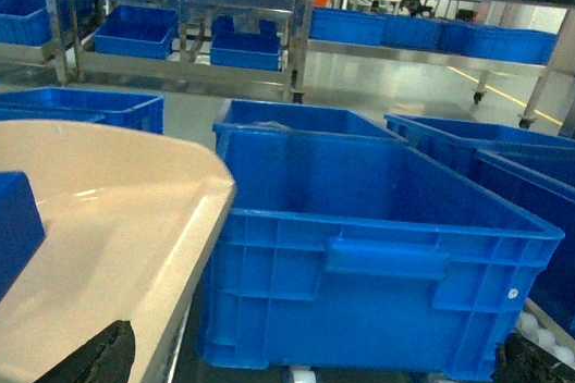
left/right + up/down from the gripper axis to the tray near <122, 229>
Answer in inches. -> left: 4.2; down: 2.7
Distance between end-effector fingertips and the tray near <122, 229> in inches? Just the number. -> 9.1
